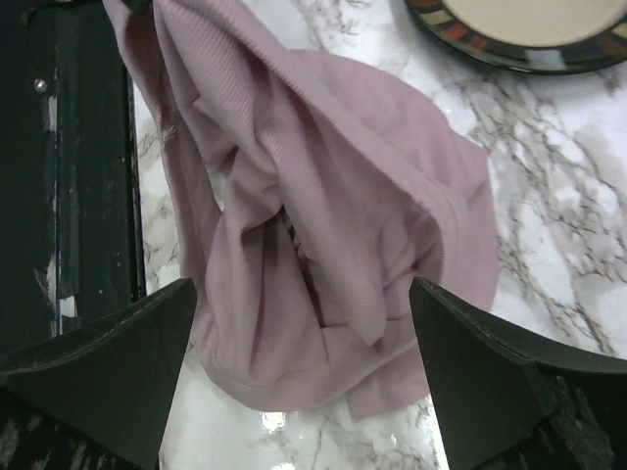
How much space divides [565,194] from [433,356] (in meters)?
0.221

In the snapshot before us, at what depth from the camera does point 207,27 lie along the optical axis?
131 millimetres

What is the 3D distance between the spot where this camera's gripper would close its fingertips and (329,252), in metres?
0.038

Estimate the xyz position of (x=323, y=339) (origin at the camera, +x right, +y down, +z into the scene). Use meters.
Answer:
(0.005, 0.067, 0.251)

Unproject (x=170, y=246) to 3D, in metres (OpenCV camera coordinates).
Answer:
(-0.114, 0.007, 0.300)

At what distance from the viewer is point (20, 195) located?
0.323 metres

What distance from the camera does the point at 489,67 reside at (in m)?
0.303

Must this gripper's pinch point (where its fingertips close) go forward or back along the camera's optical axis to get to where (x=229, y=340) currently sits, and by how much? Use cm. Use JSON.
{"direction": "forward", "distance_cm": 6.9}

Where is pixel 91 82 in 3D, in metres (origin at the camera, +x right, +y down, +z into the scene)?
(-0.203, -0.140, 0.343)

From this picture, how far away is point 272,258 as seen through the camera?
242 mm

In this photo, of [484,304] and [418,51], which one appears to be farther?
[418,51]

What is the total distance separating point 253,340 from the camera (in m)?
0.215

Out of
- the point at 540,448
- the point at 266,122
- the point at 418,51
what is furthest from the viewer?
the point at 418,51

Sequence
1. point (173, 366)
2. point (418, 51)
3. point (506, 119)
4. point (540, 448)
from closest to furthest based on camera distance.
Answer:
point (540, 448), point (173, 366), point (506, 119), point (418, 51)

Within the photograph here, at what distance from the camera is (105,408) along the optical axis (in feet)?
0.281

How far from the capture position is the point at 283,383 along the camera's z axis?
0.785ft

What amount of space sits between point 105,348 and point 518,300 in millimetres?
257

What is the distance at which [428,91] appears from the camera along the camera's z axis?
0.999 ft

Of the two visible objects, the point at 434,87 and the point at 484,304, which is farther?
the point at 434,87

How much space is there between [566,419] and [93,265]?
1.076 feet

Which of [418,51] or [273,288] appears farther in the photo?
[418,51]

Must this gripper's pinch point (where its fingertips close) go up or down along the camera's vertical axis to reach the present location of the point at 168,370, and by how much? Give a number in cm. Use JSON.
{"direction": "down", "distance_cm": 2.3}

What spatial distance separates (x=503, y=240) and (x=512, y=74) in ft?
0.441

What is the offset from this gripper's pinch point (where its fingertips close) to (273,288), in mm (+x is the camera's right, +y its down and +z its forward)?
(-20, 11, 84)

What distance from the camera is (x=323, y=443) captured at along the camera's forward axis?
0.256 metres

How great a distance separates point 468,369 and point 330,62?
0.826 ft
